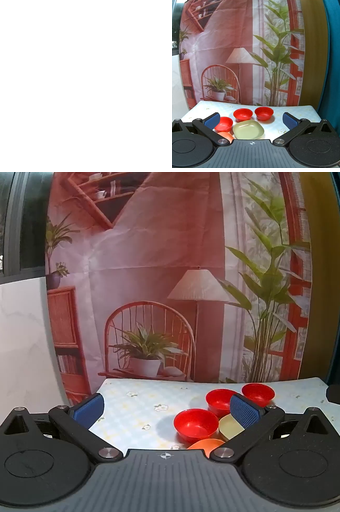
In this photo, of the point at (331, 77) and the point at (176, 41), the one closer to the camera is the point at (331, 77).
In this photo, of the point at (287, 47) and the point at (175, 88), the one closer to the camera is the point at (287, 47).
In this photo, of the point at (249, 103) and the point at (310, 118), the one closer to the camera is the point at (310, 118).
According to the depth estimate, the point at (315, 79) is 0.71 metres from the camera.
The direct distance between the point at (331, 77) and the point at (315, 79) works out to 0.16 metres.
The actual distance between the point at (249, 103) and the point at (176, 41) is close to 1.31 metres.
